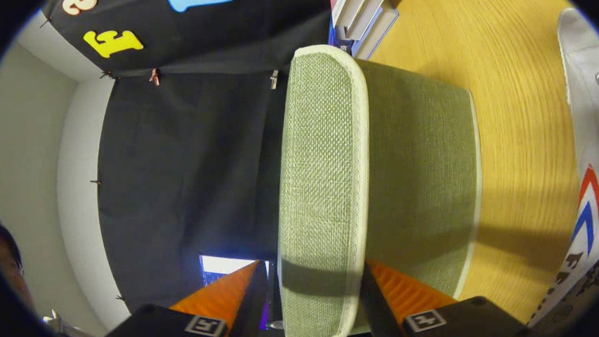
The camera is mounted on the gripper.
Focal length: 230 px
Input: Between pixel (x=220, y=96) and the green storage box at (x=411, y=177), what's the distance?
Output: approximately 1.225 meters
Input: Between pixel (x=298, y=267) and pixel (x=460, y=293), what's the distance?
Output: approximately 0.180 meters
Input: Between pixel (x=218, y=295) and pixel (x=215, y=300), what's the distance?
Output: approximately 0.005 meters
